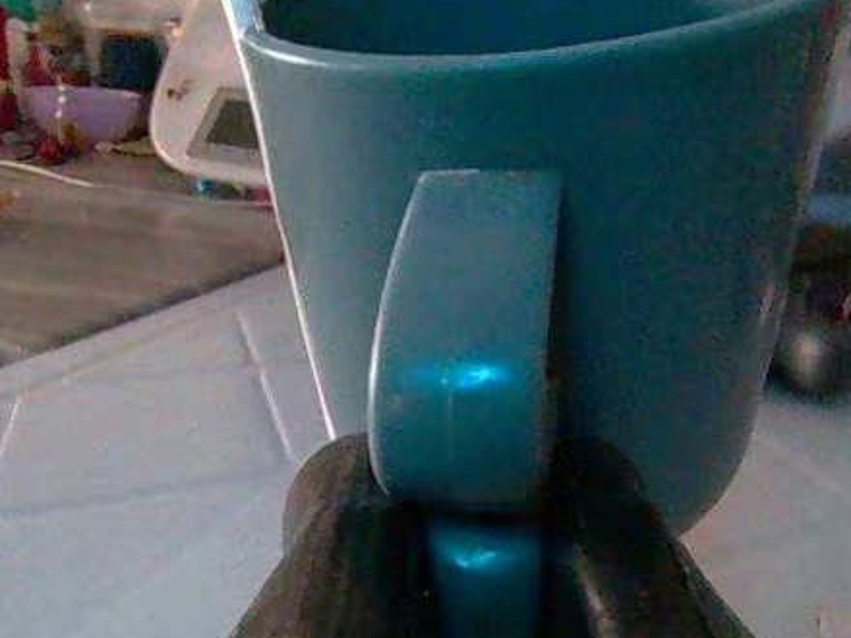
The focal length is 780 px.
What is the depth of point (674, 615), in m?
0.064
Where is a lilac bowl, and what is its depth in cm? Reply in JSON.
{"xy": [103, 115], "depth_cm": 94.2}
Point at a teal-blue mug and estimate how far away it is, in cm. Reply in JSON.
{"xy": [542, 173], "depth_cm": 8.7}
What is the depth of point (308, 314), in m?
0.119
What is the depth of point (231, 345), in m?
0.448
